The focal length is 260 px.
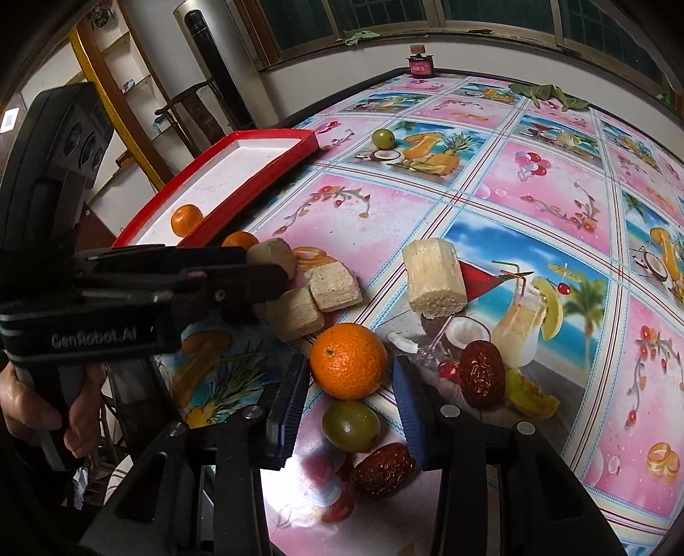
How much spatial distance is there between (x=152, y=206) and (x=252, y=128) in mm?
1682

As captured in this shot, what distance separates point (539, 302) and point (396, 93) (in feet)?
1.531

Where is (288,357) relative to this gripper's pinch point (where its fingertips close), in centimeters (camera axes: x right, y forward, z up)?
(-3.6, 1.9, 0.0)

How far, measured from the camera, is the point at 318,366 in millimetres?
111

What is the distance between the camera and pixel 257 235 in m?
0.224

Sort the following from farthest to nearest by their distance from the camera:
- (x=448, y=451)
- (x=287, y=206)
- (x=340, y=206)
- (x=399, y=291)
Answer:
(x=287, y=206) → (x=340, y=206) → (x=399, y=291) → (x=448, y=451)

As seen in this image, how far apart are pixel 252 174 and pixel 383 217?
0.195 metres

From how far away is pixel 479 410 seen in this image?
0.347ft

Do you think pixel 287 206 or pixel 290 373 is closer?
pixel 290 373

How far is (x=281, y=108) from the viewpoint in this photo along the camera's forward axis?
67.43 inches

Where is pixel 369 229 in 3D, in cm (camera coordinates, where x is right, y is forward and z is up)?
(1.5, 19.1, 4.8)

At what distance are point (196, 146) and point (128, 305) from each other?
1860mm

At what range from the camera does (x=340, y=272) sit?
5.54 inches

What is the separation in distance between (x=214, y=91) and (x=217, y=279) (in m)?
2.007

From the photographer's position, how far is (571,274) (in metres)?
0.126

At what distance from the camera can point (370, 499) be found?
87mm

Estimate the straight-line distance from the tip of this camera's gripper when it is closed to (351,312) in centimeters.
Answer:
3.6

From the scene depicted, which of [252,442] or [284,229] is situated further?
[284,229]

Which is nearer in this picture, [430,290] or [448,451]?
[448,451]

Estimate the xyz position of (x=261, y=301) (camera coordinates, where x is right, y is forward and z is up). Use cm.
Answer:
(-4.5, 13.1, -0.4)

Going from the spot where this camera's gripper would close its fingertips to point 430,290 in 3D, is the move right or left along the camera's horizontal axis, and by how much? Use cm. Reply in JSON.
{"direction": "right", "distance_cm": 3.8}

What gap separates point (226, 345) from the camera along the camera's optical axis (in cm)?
16.2

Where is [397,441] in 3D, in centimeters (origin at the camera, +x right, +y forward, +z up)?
(2.3, 10.9, -6.9)

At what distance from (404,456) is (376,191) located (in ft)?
0.651

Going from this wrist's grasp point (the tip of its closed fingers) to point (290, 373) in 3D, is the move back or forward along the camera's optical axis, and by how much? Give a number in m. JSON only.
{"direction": "back", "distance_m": 0.028}

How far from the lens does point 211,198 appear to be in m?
0.281

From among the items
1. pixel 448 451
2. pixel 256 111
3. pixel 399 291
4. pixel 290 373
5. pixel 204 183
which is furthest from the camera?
pixel 256 111
